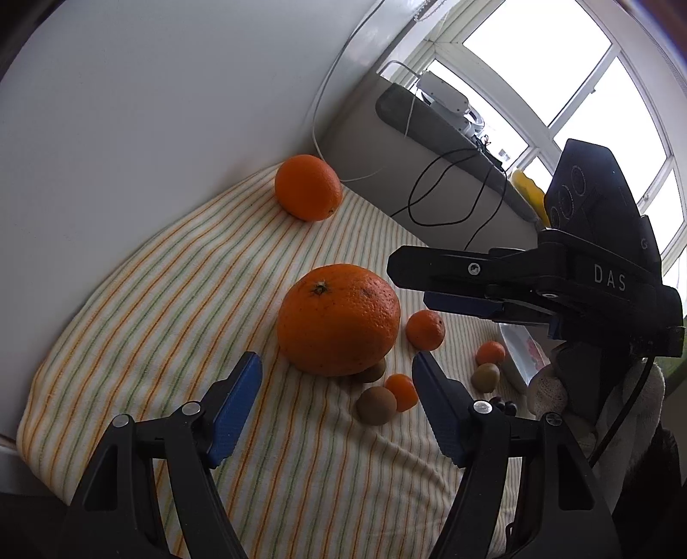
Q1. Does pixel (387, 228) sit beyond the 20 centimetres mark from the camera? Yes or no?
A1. yes

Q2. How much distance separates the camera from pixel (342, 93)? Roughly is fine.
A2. Close to 35 centimetres.

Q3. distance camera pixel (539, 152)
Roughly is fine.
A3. About 91 centimetres from the camera.

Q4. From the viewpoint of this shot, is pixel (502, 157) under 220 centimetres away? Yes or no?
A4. yes

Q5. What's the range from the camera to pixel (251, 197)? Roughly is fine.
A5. Depth: 24 centimetres.

